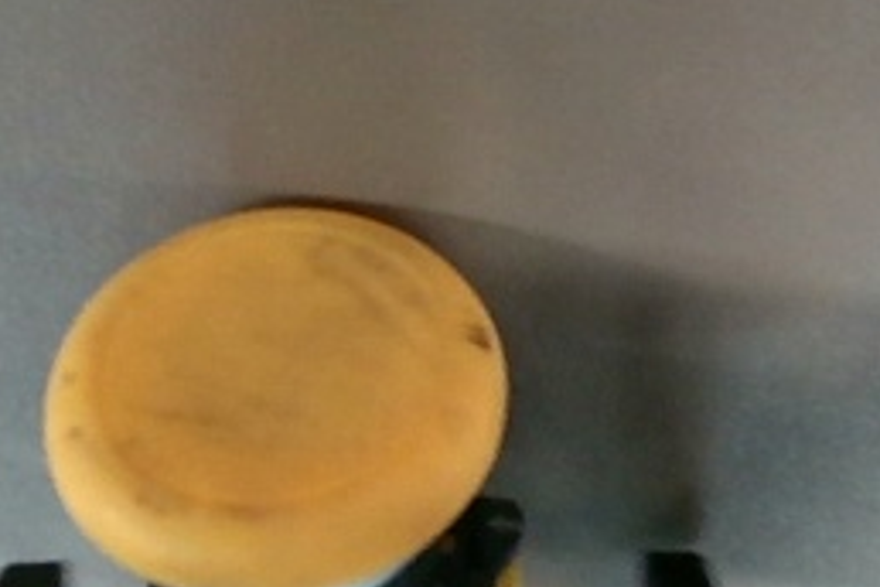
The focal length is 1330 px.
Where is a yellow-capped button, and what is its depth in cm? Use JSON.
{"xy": [274, 414], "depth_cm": 10.8}
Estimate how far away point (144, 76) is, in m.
0.12
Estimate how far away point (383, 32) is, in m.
0.11
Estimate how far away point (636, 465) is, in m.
0.14
